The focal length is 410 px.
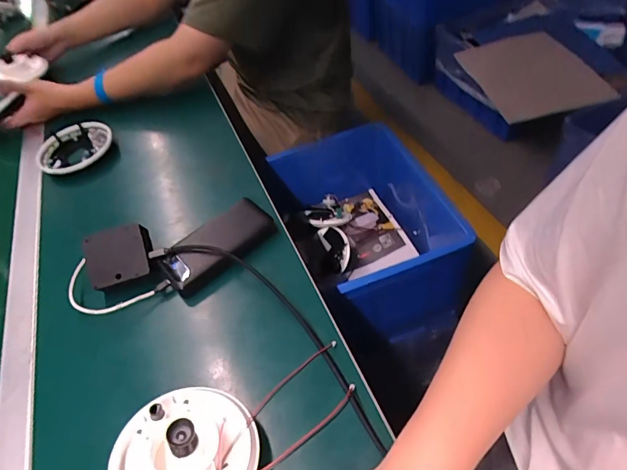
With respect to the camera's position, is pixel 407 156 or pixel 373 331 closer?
pixel 373 331

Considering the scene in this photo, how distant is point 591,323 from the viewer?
0.331 metres

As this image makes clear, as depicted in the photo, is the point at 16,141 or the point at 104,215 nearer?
the point at 104,215

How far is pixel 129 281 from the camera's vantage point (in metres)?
0.527

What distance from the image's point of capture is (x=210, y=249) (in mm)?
529

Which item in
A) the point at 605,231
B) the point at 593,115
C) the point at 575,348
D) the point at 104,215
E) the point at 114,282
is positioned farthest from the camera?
the point at 593,115

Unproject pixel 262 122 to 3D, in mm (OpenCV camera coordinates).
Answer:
(-130, -283, 1032)

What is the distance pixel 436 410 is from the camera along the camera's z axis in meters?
0.379

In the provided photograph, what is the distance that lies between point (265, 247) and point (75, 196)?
365mm

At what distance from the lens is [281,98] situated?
989 mm

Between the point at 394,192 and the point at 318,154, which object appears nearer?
the point at 318,154

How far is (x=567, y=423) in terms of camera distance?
0.389 m

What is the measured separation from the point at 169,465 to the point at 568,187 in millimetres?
420

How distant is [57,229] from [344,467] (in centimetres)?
54.6

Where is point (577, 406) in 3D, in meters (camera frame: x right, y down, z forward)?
(0.245, 0.159, 0.381)

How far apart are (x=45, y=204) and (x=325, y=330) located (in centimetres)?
51.8

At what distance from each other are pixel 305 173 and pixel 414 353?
1.643ft

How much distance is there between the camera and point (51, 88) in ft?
2.551

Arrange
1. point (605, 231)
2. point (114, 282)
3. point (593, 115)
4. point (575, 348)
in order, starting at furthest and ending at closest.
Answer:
point (593, 115) → point (114, 282) → point (575, 348) → point (605, 231)

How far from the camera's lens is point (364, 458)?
0.382 m

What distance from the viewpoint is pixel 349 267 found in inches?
36.13

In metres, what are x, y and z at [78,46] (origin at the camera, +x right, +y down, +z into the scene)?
(-0.580, -0.466, 1.013)

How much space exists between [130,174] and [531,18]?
1633mm
